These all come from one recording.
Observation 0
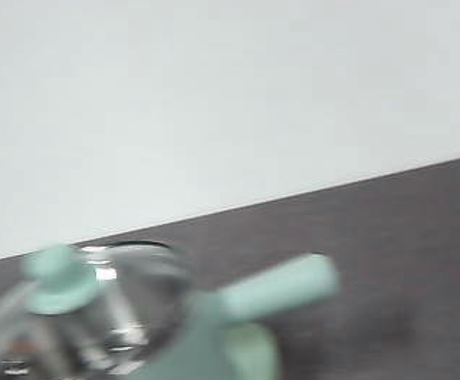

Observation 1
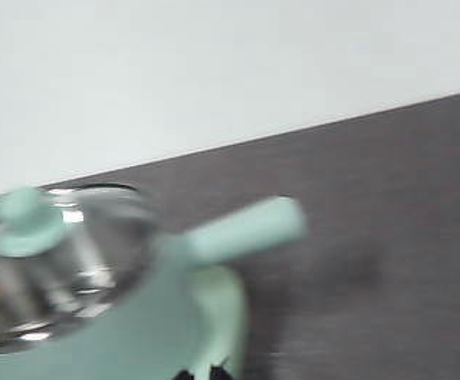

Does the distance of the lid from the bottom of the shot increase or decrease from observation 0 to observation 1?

Increase

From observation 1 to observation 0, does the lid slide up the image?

No

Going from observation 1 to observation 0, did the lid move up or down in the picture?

Down

